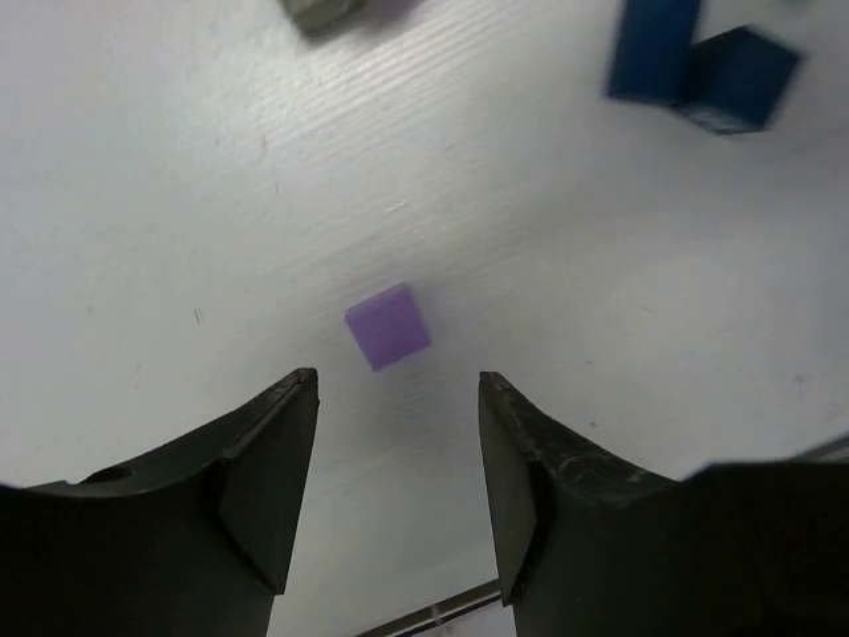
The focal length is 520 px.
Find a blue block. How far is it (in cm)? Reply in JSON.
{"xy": [655, 27], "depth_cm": 20.1}
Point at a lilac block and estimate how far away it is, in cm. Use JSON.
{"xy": [388, 328], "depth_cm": 23.2}
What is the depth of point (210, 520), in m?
0.077
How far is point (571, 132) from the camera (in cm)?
22.4
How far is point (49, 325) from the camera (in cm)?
23.8
